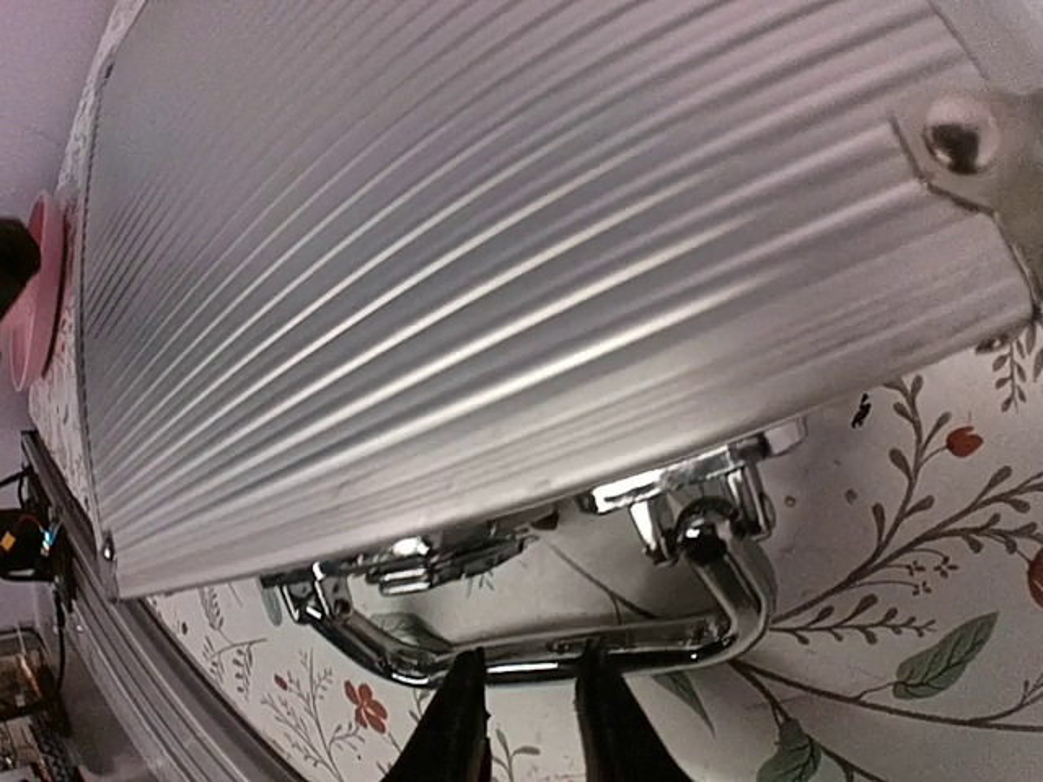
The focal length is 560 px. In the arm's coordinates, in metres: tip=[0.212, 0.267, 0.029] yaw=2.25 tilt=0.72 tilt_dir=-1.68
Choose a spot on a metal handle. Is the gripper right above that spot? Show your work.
Metal handle: at (737, 608)
Spot straight below the gripper: (586, 632)
Gap right in the picture ≈ 0.036 m
Gap up in the picture ≈ 0.016 m
Picture right, in the arm's axes = (cos(yaw), sin(yaw)) = (cos(2.25), sin(2.25)) = (-0.628, 0.778)
Picture up, in the arm's axes = (-sin(yaw), cos(yaw)) = (-0.778, -0.628)
Move = gap right × picture right + gap up × picture up = 0.036 × (-0.628, 0.778) + 0.016 × (-0.778, -0.628) = (-0.035, 0.018) m
Goal = tip + move = (0.212, 0.267) + (-0.035, 0.018) = (0.177, 0.285) m
Length of the move = √((-0.035)² + 0.018²) = 0.039 m
Lined up (within 0.02 m)? 0.039 ≥ 0.02, so no
